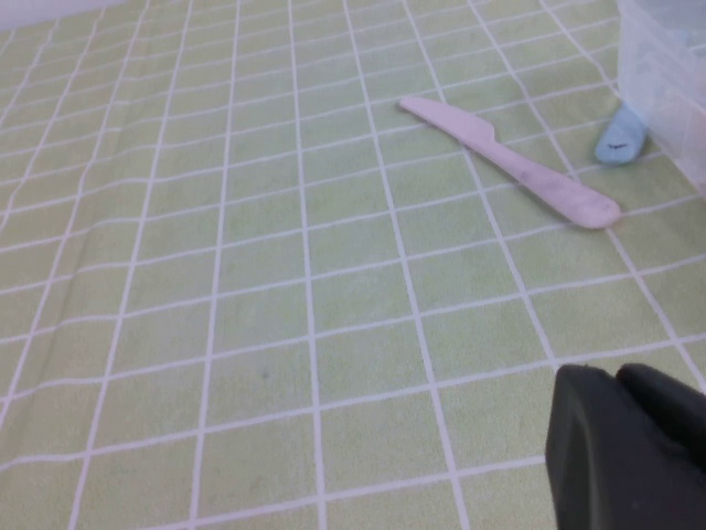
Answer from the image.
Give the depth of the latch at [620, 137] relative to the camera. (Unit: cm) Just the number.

38.0

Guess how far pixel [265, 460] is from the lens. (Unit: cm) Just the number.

28.1

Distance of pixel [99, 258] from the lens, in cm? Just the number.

40.7

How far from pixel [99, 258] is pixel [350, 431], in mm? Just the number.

210

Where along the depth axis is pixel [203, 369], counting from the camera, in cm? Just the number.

32.7

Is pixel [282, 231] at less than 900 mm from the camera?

Yes.

